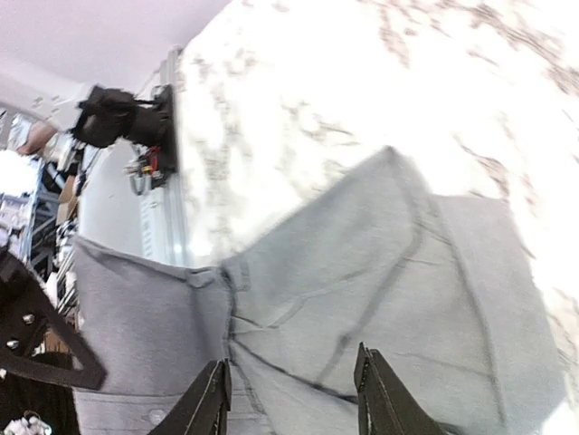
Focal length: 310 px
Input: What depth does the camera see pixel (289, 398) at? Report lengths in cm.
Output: 22.5 centimetres
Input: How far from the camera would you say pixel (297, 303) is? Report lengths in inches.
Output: 9.4 inches
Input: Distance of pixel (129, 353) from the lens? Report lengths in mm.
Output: 191 millimetres
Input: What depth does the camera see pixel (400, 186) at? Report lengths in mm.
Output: 205 millimetres
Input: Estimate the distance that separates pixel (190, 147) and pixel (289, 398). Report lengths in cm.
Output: 33.5 centimetres
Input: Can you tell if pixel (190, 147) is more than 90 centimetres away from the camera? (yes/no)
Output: No
